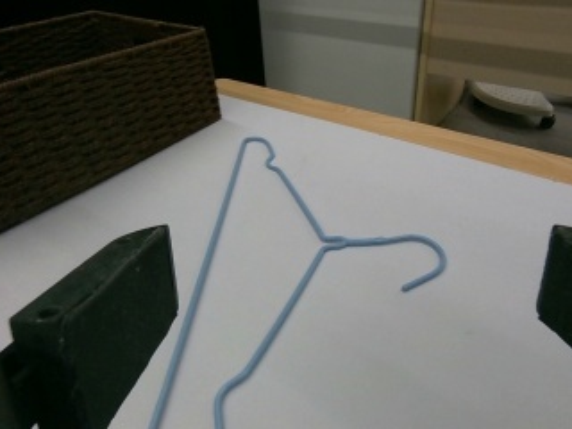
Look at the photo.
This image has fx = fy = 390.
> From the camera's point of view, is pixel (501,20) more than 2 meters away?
No
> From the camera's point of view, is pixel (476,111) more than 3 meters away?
No
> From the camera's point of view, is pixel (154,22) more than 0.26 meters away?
Yes
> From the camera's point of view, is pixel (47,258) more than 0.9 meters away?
No
